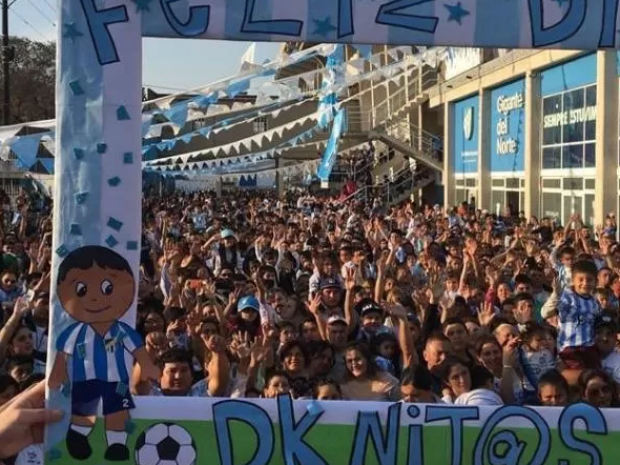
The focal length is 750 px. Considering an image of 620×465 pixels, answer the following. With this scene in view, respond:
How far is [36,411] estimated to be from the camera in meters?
2.21

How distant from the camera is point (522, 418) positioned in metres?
3.41

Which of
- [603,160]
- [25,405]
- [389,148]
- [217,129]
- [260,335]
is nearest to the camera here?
[25,405]

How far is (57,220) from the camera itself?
10.9ft

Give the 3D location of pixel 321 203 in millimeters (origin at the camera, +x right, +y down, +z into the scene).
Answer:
(398, -1046, 26947)

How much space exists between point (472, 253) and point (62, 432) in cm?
679

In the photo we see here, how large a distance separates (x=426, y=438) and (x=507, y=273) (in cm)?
611

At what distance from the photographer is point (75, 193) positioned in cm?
327

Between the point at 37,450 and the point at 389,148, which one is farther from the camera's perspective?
the point at 389,148

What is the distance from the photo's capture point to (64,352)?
325cm

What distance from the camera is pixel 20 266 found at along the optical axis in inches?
418

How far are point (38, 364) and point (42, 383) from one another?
3050 millimetres

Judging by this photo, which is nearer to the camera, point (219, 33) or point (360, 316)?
point (219, 33)

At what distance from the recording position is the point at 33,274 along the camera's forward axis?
8919 mm

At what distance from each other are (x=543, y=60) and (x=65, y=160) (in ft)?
55.4

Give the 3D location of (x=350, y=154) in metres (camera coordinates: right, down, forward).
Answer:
(2.09, -4.05, 38.67)

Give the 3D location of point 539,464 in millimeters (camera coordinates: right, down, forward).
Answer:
(1026, 1033, 3394)

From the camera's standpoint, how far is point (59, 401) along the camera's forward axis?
128 inches

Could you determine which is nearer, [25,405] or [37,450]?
[25,405]

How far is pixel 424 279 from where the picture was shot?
31.9 feet

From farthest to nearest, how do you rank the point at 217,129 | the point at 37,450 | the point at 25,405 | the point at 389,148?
1. the point at 389,148
2. the point at 217,129
3. the point at 37,450
4. the point at 25,405

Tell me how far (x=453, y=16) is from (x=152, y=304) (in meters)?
4.69

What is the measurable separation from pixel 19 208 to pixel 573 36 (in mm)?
17677
